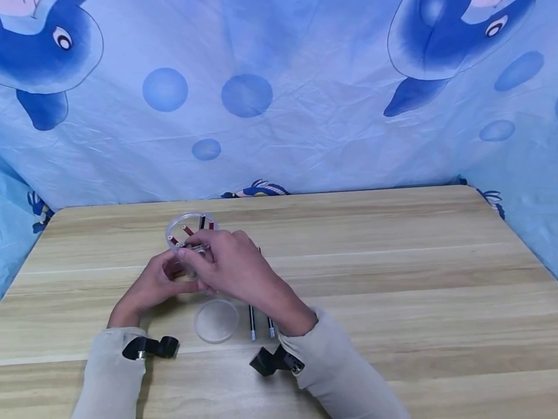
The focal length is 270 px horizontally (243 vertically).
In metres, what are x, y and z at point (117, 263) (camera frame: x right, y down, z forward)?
(-0.319, 0.117, 0.508)

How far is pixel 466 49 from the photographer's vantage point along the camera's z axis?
45.0cm

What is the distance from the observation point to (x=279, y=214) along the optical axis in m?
0.620

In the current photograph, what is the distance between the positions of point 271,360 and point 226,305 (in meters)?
0.170

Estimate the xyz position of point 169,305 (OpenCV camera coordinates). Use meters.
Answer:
(-0.192, 0.186, 0.457)

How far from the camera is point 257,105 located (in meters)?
0.477

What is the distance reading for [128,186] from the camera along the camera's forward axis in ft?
1.901

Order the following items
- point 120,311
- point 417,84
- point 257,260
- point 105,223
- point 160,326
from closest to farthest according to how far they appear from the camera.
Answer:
point 257,260 → point 120,311 → point 160,326 → point 417,84 → point 105,223

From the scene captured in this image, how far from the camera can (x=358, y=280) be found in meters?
0.523

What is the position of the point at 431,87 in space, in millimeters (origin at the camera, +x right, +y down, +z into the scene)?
(260, -232, 485)

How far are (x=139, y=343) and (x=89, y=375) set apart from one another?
6.5 cm

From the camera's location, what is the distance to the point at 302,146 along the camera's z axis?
562 mm

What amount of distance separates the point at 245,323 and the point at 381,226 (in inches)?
14.07

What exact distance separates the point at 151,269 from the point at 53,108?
33.3 cm

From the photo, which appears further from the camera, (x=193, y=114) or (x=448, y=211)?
(x=448, y=211)

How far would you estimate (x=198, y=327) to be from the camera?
43.4 centimetres

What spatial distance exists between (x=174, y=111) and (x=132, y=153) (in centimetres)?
13.3

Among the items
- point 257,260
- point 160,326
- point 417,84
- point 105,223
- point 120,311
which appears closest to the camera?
point 257,260

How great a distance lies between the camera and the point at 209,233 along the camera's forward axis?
0.313 metres

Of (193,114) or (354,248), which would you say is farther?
(354,248)

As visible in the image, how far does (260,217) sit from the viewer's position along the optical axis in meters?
0.616

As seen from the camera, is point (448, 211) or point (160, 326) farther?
point (448, 211)

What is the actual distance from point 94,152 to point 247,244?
398 millimetres
